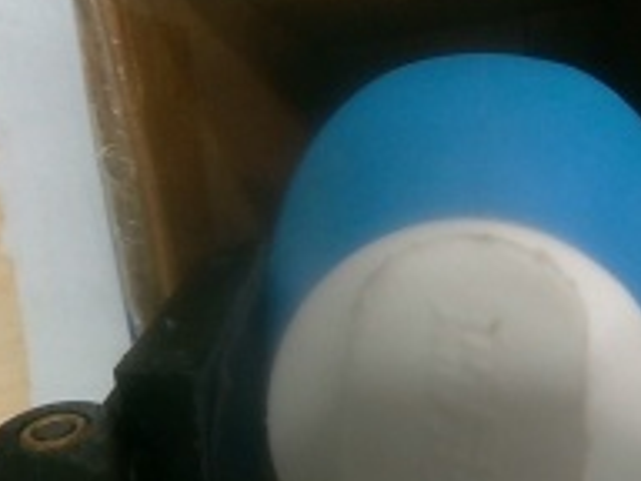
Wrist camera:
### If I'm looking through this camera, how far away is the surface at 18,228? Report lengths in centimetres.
From where the picture was taken, the surface at 18,228 is about 29.7 centimetres away.

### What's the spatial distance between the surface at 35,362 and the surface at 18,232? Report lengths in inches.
The surface at 18,232 lies at a distance from the surface at 35,362 of about 2.1 inches.

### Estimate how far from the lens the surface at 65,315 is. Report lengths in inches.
The z-distance from the camera to the surface at 65,315 is 11.6 inches.

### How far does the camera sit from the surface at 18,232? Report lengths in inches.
The camera is separated from the surface at 18,232 by 11.7 inches.

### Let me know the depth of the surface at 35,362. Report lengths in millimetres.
Relative to the camera, the surface at 35,362 sits at a depth of 303 millimetres.

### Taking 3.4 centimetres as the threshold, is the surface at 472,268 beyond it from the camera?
Yes

